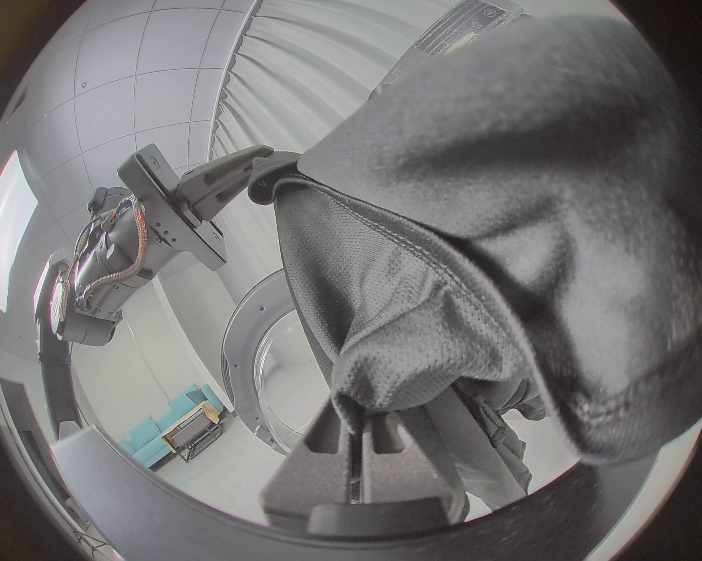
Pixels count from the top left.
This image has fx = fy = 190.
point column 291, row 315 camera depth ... 0.34 m
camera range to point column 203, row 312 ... 3.12 m
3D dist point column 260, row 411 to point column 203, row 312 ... 3.94 m
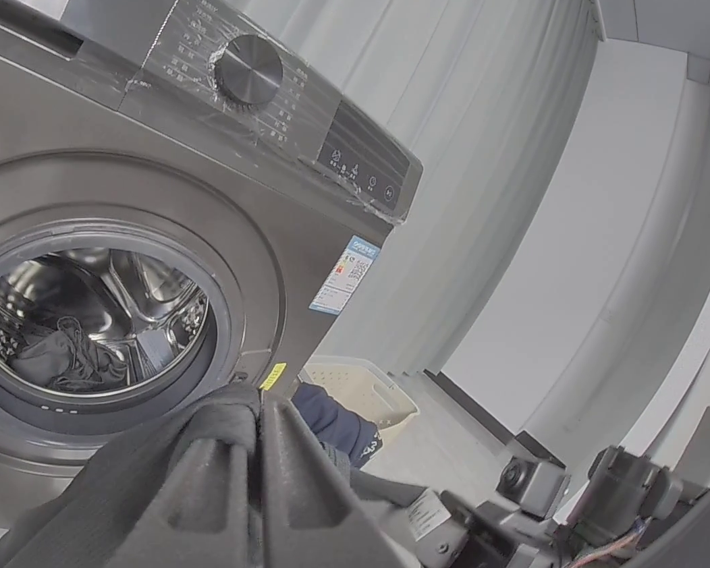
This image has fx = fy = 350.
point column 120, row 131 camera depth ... 0.21 m
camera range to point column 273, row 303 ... 0.43 m
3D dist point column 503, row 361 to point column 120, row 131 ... 2.59 m
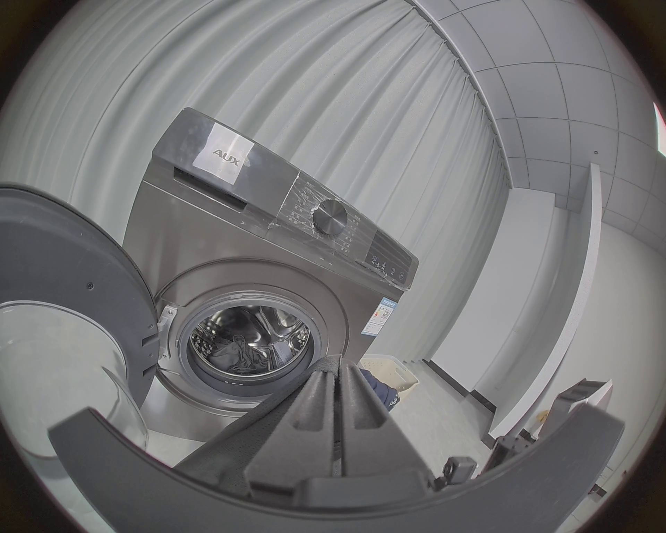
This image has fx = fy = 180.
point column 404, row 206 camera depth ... 1.05 m
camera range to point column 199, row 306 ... 0.27 m
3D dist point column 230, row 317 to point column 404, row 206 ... 1.10 m
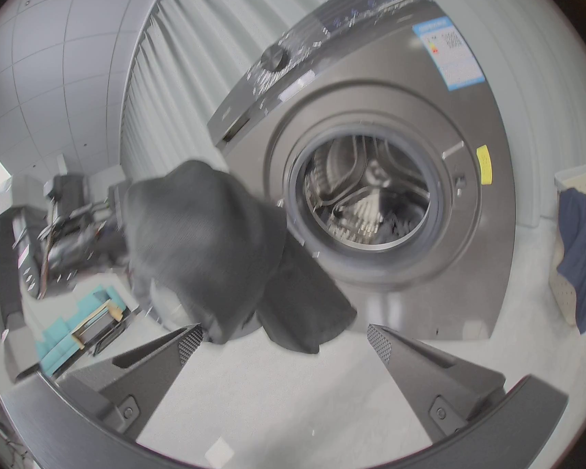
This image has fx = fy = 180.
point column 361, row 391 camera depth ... 0.38 m
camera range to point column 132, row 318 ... 1.94 m
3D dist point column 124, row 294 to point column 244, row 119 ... 3.31 m
